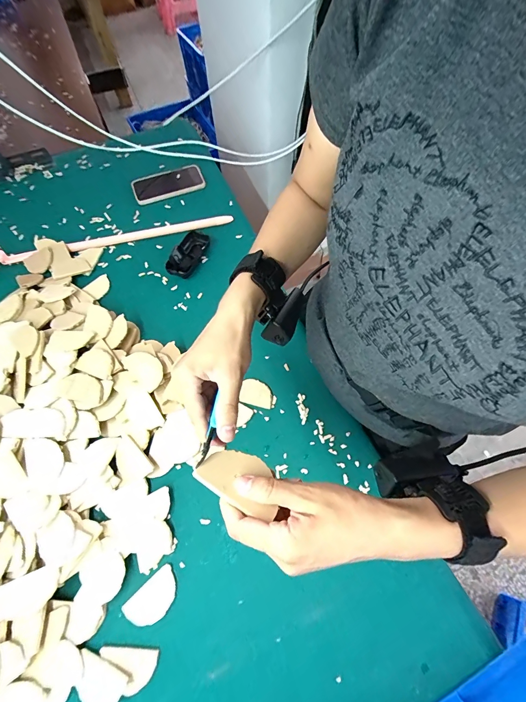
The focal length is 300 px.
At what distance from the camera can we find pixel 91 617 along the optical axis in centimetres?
38.6

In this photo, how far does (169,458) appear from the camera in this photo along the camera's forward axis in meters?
0.469

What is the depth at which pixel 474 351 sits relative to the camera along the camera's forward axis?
18.0cm

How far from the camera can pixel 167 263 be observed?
0.594 m

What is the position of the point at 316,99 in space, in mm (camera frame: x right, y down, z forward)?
(44, -205, 248)

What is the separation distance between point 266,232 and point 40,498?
464 millimetres

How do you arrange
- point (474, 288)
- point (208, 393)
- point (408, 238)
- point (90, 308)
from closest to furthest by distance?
point (474, 288) < point (408, 238) < point (208, 393) < point (90, 308)

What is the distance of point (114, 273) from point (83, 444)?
0.340 meters

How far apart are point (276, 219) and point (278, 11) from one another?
551 mm

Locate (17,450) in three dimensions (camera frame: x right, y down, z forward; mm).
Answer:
(-347, 141, 432)

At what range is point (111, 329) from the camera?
522 millimetres

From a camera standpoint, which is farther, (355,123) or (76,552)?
(76,552)

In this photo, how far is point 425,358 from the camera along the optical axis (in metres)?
0.207

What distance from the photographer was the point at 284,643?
386mm

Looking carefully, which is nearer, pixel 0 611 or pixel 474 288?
pixel 474 288

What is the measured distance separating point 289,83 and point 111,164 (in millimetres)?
468

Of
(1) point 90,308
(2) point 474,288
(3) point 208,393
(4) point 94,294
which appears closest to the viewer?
(2) point 474,288

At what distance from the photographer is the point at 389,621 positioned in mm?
398

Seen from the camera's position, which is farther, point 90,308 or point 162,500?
point 90,308

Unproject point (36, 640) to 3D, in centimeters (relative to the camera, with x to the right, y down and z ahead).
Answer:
(-26.3, 33.6, 35.5)

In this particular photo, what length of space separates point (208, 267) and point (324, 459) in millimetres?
424

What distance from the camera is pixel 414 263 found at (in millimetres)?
194

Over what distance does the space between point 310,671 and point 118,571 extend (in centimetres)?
26.8
